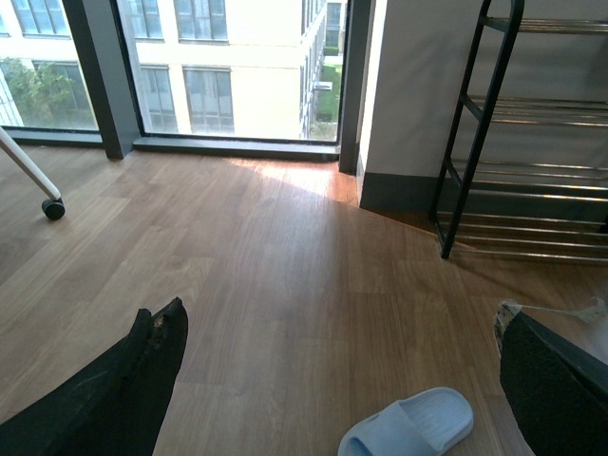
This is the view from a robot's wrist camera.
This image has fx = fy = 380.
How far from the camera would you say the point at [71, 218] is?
Roughly 1.072 meters.
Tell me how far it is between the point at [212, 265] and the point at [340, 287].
0.309 meters
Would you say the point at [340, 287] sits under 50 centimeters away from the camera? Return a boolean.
false
